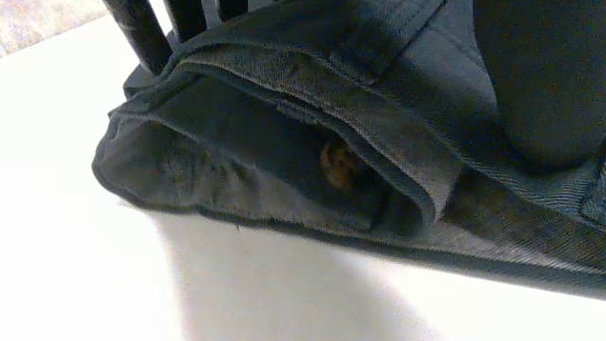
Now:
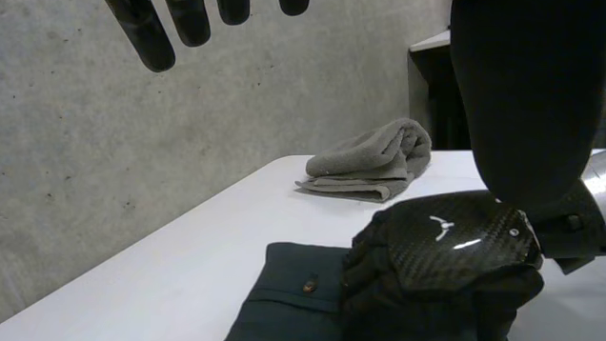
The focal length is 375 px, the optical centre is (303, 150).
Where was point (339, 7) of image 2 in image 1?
out of view
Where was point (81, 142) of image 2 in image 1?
out of view
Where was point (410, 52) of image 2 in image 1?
out of view
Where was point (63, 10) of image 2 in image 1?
out of view
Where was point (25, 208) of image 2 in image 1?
out of view
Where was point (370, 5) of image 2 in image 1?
out of view
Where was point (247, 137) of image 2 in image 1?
out of view
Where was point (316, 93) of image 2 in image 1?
out of view
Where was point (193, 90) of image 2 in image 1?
out of view
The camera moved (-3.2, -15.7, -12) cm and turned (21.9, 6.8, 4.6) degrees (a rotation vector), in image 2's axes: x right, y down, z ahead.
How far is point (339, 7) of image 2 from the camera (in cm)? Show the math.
Same point in image 1: out of view, so can't triangulate
Depth by eye ~ 130.0 cm
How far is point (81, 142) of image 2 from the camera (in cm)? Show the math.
Same point in image 1: out of view, so can't triangulate
Depth by eye ~ 66.1 cm
